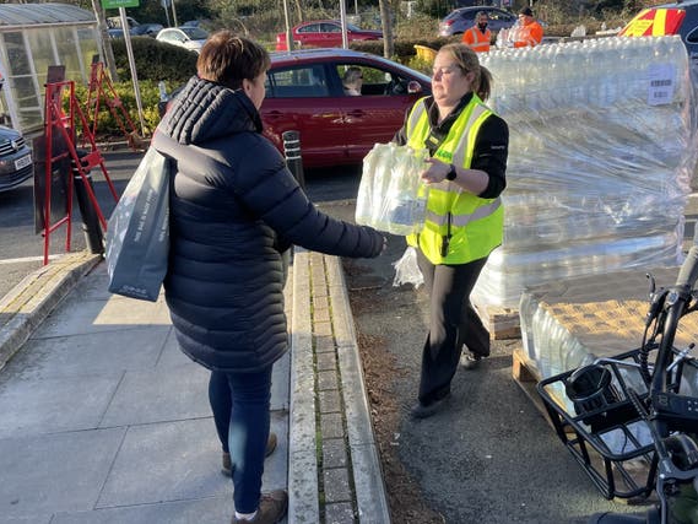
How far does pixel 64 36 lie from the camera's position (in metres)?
14.5

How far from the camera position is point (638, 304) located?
3321 millimetres

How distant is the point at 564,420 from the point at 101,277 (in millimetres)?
4890

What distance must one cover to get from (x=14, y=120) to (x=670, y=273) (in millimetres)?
12994

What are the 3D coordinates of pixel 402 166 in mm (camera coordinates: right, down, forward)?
(250, -442, 3011)

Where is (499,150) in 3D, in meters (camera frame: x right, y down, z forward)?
(0.69, -0.51, 2.96)

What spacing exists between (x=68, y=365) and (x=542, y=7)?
2811cm

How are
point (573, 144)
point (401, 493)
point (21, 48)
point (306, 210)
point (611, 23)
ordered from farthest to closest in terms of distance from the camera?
point (611, 23) > point (21, 48) > point (573, 144) > point (401, 493) > point (306, 210)

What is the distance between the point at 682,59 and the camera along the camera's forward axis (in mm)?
4142

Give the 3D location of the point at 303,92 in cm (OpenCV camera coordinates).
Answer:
(-60, -224, 860)

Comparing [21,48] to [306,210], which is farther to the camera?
[21,48]

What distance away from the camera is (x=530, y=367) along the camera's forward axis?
3472 mm

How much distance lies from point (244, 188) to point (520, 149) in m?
2.49

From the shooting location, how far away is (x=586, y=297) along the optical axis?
3.44 m

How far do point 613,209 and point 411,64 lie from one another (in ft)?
40.7

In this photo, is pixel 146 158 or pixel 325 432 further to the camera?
pixel 325 432

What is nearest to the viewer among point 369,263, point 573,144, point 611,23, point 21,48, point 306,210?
point 306,210

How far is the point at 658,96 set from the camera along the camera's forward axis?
415 centimetres

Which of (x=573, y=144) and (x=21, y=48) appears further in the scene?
(x=21, y=48)

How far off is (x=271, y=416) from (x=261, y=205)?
5.50ft

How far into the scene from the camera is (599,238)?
4.33 meters

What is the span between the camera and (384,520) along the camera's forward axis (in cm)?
255

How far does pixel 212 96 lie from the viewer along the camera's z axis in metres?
2.11
